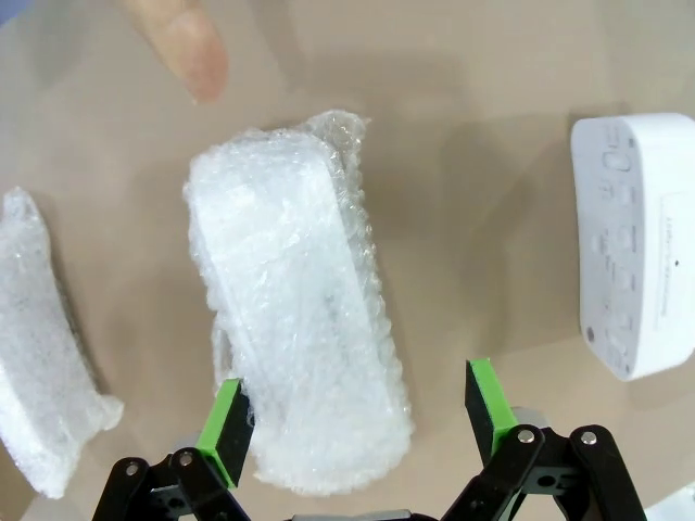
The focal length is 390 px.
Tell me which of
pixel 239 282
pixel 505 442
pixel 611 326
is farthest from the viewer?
pixel 611 326

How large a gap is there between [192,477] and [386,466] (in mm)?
97

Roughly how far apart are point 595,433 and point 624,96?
201mm

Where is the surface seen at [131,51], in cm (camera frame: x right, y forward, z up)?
(-12.3, 17.5, 12.2)

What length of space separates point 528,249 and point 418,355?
8.9 cm

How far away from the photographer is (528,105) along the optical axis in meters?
0.185

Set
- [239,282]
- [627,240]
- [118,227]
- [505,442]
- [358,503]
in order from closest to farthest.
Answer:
[505,442] → [239,282] → [627,240] → [118,227] → [358,503]

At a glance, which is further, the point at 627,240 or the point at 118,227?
the point at 118,227

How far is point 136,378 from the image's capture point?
234mm

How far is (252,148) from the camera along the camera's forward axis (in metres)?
0.126

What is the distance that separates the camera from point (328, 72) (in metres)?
0.182

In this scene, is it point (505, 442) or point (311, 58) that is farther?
point (311, 58)

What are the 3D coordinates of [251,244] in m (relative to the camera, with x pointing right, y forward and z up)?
(-0.032, 0.124, 0.007)

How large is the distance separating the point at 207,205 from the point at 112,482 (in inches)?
3.51

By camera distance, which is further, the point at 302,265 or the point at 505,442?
the point at 302,265

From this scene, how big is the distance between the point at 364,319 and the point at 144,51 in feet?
0.611

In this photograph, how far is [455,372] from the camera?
0.759 feet

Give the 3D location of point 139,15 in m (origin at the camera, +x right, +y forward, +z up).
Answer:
(-0.119, 0.168, 0.142)

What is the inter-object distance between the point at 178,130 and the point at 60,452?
20.7 centimetres

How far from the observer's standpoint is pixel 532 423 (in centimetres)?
9.9

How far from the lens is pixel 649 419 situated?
250 mm

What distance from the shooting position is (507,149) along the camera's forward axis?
0.632 feet

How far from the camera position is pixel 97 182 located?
7.74 inches
